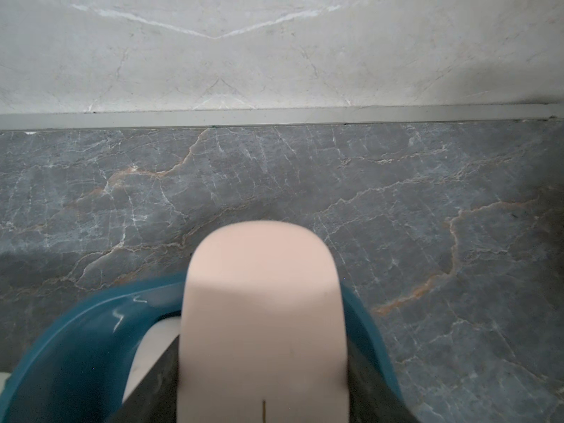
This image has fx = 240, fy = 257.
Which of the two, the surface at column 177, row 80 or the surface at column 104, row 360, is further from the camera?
the surface at column 177, row 80
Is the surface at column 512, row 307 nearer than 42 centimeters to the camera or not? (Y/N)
Y
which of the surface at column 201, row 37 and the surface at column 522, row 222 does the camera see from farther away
the surface at column 522, row 222
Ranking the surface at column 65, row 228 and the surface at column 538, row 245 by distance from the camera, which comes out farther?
the surface at column 538, row 245
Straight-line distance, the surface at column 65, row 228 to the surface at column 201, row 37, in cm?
18.2 centimeters
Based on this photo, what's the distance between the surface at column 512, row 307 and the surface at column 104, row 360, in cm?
27.9 centimeters
